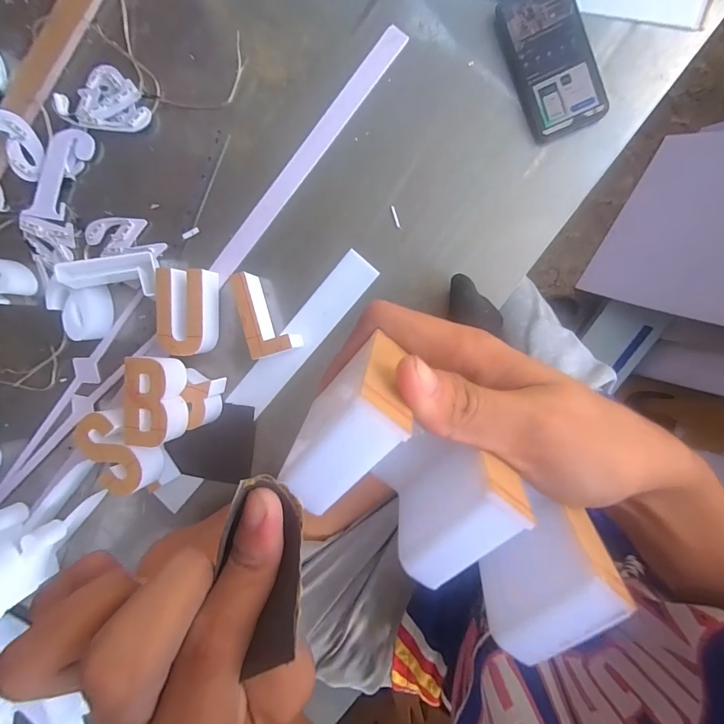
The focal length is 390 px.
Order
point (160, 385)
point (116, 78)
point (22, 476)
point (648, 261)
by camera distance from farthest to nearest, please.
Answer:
point (648, 261) > point (22, 476) > point (116, 78) > point (160, 385)

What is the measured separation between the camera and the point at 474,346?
0.471 feet

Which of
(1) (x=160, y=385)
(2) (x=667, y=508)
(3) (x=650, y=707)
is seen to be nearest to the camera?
(2) (x=667, y=508)

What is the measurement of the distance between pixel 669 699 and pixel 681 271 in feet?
3.66

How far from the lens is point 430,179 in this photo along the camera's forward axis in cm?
48.0

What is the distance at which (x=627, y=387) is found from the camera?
1.07 m

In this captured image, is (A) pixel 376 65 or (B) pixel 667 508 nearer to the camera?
(B) pixel 667 508

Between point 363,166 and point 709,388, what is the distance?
97.8cm

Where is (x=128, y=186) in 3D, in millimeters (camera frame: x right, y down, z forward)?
(-327, -246, 546)

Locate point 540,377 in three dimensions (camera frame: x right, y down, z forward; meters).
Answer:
(0.062, 0.005, 0.136)

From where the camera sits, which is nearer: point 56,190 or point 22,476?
point 56,190

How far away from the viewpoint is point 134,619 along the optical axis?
9.8cm

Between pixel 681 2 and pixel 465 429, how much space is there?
604 mm

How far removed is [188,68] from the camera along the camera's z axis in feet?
1.71

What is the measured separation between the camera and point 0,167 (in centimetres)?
56.1

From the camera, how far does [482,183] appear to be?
0.47 meters

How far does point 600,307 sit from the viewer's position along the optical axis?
114.2 centimetres

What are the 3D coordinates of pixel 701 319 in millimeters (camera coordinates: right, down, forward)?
(822, -102, 942)

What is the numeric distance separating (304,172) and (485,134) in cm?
22.4

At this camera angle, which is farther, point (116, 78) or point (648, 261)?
point (648, 261)

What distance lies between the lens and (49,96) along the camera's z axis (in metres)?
0.54

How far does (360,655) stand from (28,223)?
0.73 m

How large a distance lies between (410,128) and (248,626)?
52.7 centimetres
